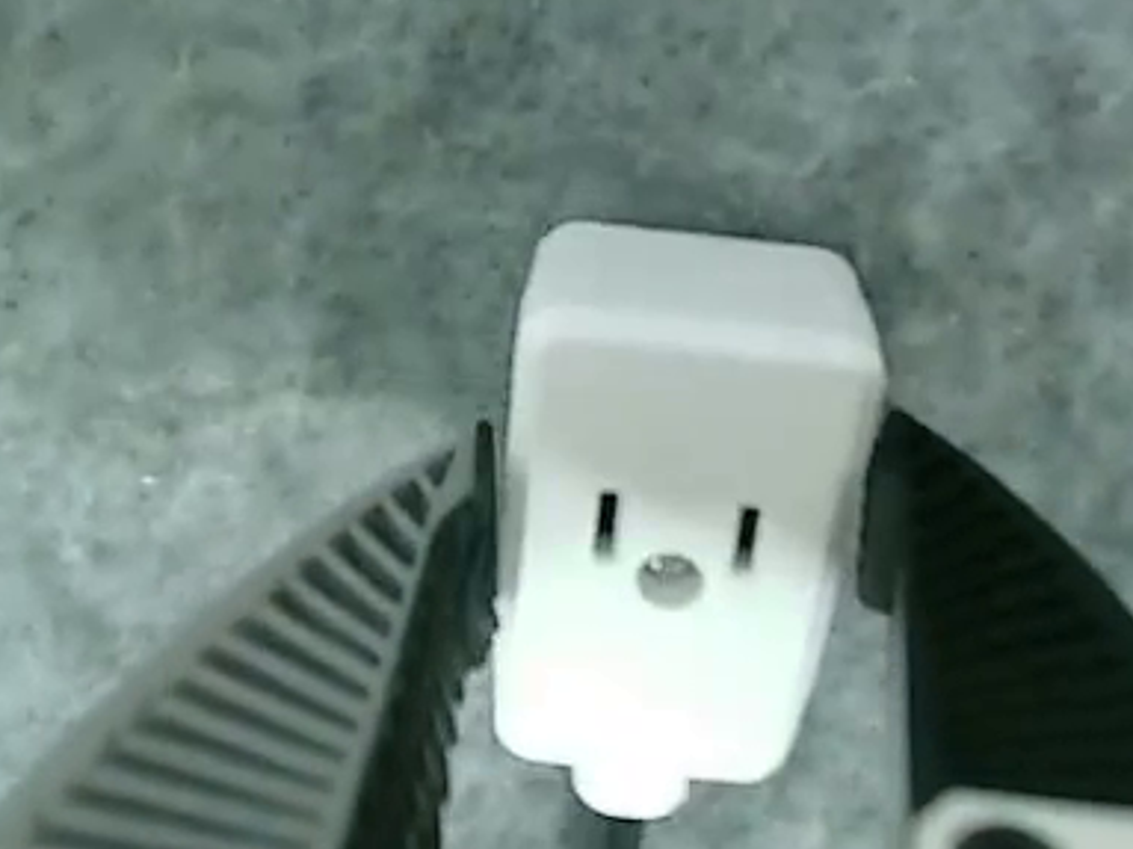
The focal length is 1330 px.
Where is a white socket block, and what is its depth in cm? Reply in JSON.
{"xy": [696, 377], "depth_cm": 10.6}
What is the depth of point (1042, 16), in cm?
11.8
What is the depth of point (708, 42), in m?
0.120
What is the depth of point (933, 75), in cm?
12.1
